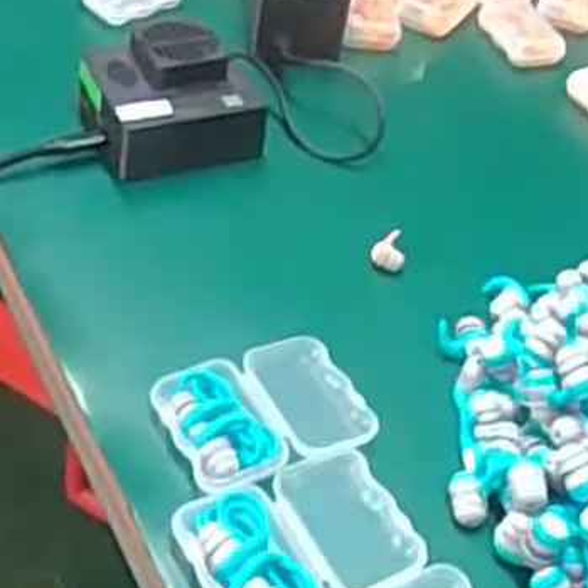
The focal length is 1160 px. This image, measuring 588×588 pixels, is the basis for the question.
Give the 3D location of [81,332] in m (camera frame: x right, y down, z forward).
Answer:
(-0.089, 0.016, 0.493)

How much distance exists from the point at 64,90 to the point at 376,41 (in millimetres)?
185

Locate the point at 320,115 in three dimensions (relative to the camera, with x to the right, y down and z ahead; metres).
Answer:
(0.014, -0.095, 0.614)

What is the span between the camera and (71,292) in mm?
505

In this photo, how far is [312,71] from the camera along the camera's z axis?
0.62m

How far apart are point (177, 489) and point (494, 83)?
34.8 cm

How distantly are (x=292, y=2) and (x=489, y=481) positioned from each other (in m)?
0.30

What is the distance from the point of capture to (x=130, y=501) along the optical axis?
16.72 inches

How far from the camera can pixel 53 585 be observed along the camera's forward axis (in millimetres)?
1211

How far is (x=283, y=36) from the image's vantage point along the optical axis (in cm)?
61.8

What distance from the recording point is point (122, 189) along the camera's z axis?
0.55 metres

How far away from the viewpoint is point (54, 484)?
51.05 inches

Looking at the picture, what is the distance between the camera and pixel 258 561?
1.317 ft

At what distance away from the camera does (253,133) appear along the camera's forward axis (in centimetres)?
56.6

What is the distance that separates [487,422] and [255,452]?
9.3cm

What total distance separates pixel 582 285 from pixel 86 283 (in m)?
0.22

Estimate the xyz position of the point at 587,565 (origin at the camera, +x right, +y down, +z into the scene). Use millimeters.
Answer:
(100, 91, 414)
